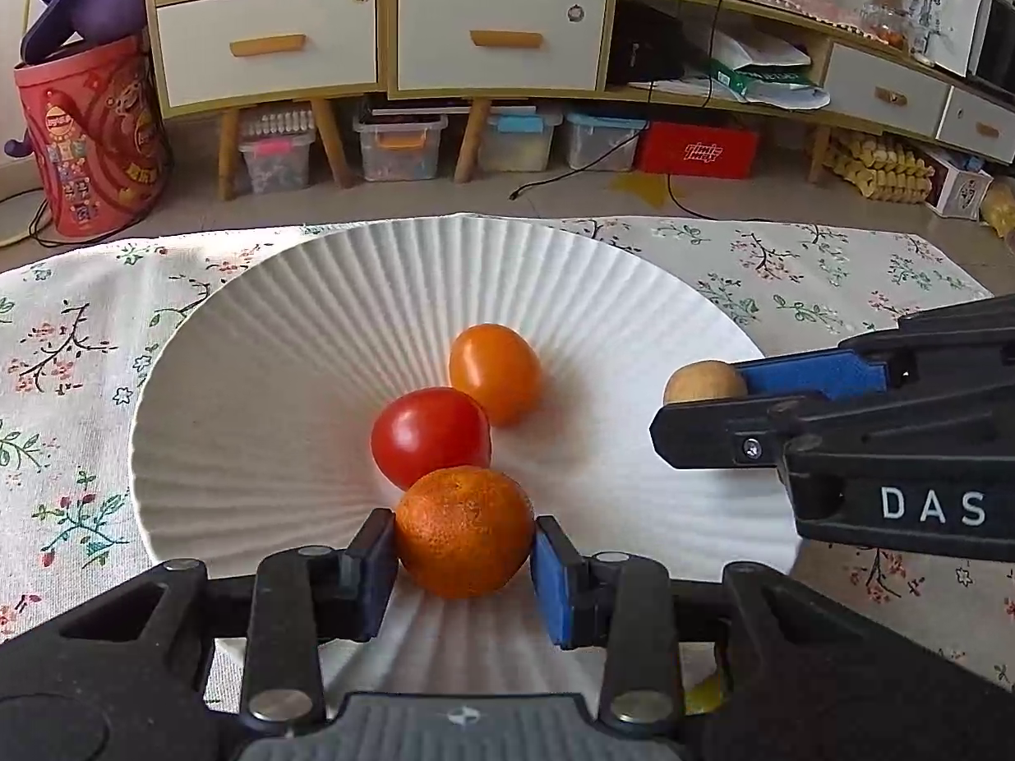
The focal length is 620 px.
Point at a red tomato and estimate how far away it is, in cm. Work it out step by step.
Pixel: (431, 437)
Edges: (371, 452), (487, 418)
Apparent span = sqrt((487 - 371)^2 + (452 - 418)^2) = 121 px
Physical span: about 3.6 cm
Depth = focal length * physical span / apparent span = 620 * 3.6 / 121 = 18.4 cm
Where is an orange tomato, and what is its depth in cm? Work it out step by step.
Pixel: (495, 373)
Edges: (458, 334), (535, 408)
Apparent span = sqrt((535 - 458)^2 + (408 - 334)^2) = 107 px
Physical span: about 3.7 cm
Depth = focal length * physical span / apparent span = 620 * 3.7 / 107 = 21.4 cm
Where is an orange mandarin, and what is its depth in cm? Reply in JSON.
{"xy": [463, 544], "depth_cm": 13.5}
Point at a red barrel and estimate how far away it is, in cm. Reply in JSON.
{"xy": [92, 137], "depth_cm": 84.7}
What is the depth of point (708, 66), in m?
1.052
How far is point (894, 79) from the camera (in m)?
1.033
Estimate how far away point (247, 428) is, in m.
0.186
